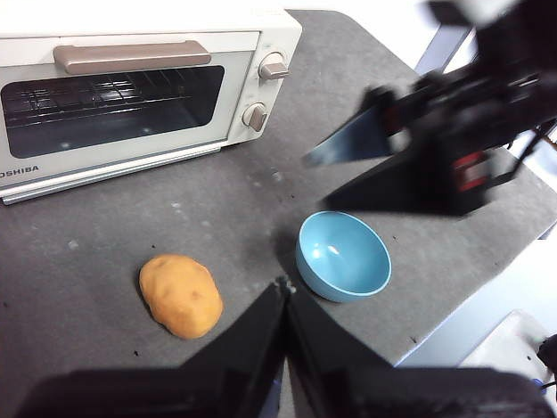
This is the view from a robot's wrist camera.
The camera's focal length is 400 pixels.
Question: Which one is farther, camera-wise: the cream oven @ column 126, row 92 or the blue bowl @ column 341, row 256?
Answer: The blue bowl

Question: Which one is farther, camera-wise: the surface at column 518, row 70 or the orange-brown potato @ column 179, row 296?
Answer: The orange-brown potato @ column 179, row 296

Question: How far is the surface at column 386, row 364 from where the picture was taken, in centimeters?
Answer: Approx. 7.9 centimeters

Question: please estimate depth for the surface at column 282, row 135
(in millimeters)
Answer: Approx. 683 millimeters

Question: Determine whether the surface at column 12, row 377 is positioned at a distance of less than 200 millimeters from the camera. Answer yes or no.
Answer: No

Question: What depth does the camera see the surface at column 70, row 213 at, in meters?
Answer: Approx. 0.456 meters

